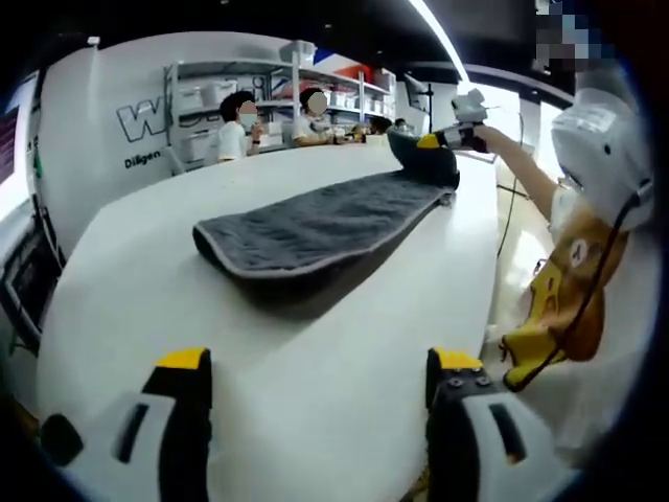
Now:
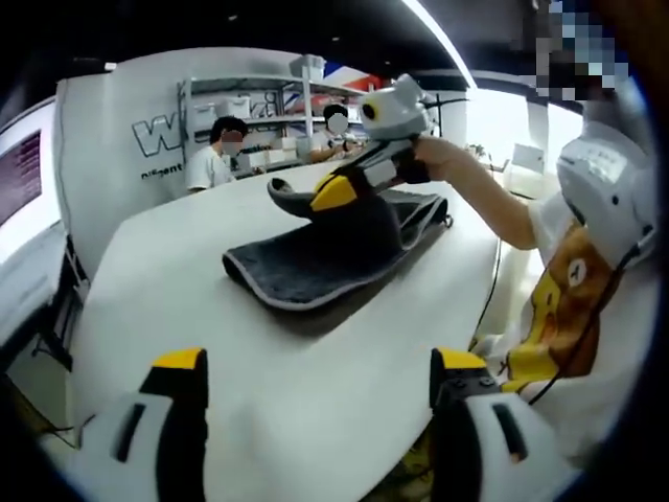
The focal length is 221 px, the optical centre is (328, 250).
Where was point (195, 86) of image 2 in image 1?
[182, 69]
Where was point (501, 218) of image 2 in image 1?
moved
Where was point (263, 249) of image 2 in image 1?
[239, 222]
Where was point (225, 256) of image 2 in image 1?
[195, 229]
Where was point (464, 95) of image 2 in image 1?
[456, 88]
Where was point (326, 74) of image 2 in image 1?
[316, 61]
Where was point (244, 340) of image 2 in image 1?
[216, 328]
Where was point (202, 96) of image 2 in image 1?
[188, 80]
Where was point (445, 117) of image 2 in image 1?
[435, 108]
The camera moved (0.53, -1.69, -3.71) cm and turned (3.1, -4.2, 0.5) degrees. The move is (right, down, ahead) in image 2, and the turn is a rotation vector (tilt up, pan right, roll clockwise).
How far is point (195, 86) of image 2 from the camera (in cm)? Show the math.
Same point in image 1: (182, 69)
Lens distortion: too large to triangulate
Depth by eye ≈ 152.1 cm
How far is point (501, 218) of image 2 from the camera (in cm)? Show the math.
Same point in image 1: it moved, so can't triangulate
Depth by eye ≈ 24.5 cm
